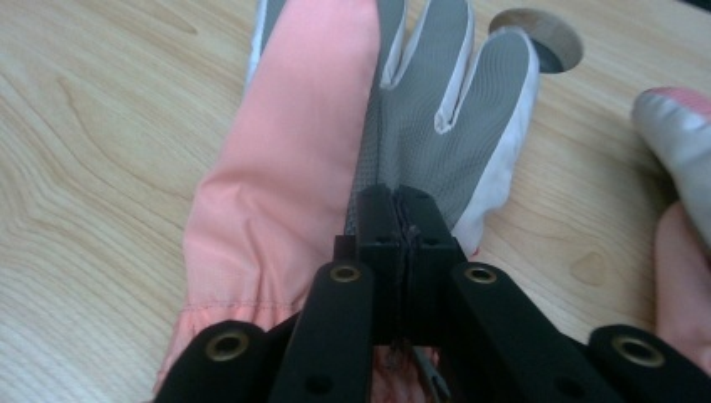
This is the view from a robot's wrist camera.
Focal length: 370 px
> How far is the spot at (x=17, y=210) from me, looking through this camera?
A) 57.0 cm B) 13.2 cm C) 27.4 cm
B
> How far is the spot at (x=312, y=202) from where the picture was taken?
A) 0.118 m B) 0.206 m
A
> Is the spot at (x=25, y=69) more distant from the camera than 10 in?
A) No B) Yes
A
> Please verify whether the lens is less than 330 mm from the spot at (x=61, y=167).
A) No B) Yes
B
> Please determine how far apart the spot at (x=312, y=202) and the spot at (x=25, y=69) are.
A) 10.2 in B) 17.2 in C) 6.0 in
C
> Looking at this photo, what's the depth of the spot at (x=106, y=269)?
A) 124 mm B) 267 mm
A
